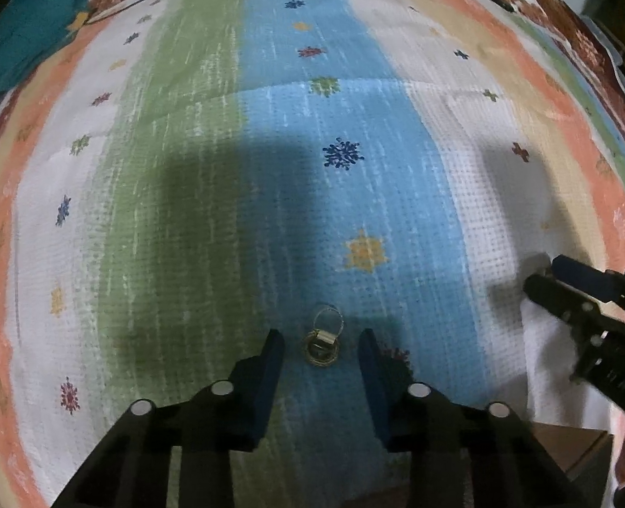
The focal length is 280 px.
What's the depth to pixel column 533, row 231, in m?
Around 0.14 metres.

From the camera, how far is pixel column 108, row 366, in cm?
Around 11 centimetres.

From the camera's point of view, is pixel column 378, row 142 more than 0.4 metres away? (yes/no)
No.

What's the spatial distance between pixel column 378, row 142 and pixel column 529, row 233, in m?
Around 0.12 metres.

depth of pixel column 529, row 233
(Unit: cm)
Around 14 centimetres.

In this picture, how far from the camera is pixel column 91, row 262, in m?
Around 0.12 metres.

